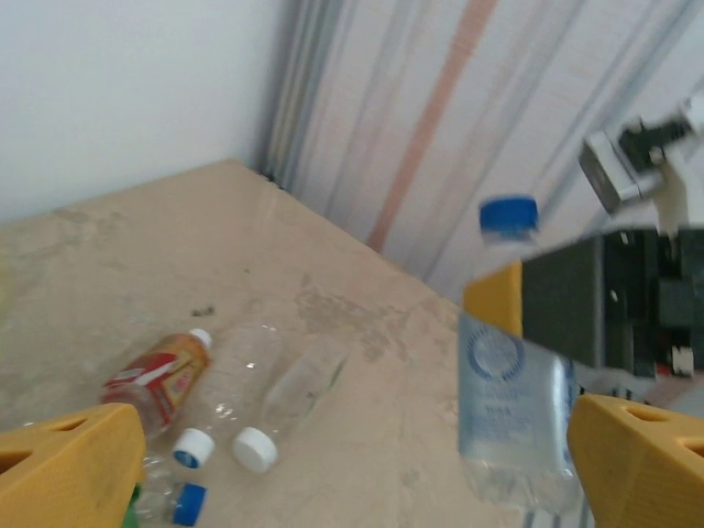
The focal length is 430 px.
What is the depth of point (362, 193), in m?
0.810
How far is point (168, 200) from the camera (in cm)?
68.8
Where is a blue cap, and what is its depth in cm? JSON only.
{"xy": [504, 213], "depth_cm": 24.0}
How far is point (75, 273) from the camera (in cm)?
52.2
